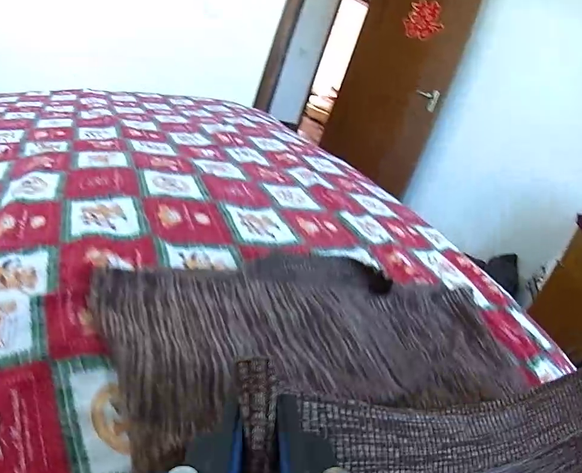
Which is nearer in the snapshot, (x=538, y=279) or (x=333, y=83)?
(x=538, y=279)

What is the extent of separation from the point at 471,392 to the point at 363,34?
9.914 feet

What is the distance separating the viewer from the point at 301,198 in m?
0.597

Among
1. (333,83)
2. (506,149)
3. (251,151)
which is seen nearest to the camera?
(251,151)

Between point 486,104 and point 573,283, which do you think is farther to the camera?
point 486,104

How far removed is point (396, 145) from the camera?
2488 mm

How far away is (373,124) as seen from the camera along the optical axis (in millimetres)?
2654

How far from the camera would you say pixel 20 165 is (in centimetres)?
43.2

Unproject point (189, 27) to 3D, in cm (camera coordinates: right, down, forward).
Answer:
(-56.7, -130.3, 192.3)

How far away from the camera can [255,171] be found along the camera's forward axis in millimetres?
648

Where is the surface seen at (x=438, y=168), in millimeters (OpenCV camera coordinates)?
(978, -484, 2292)

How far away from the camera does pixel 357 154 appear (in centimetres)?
279.2

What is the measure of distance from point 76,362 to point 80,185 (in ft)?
0.953

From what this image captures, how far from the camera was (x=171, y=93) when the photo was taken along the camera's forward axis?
2075 millimetres

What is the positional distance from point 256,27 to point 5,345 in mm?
2416

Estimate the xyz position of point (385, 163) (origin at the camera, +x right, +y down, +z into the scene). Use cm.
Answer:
(67.9, -54.6, 257.3)

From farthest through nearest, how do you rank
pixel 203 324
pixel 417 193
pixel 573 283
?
pixel 417 193 → pixel 573 283 → pixel 203 324

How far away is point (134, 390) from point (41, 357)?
0.074m

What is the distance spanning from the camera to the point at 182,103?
1.140 m

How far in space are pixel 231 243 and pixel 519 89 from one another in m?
2.192

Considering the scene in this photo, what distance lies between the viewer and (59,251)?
29.6 centimetres

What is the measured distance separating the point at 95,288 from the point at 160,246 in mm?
101

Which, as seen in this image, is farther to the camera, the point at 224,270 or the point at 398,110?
the point at 398,110
